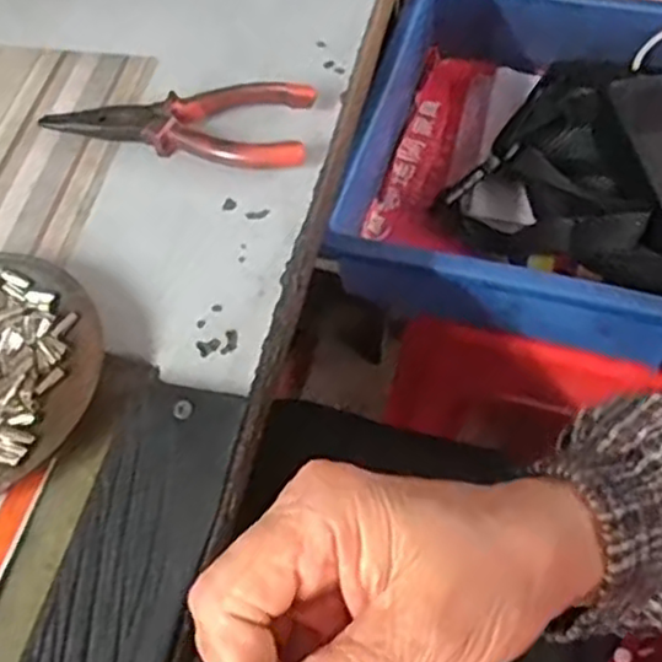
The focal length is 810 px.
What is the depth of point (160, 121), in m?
0.424
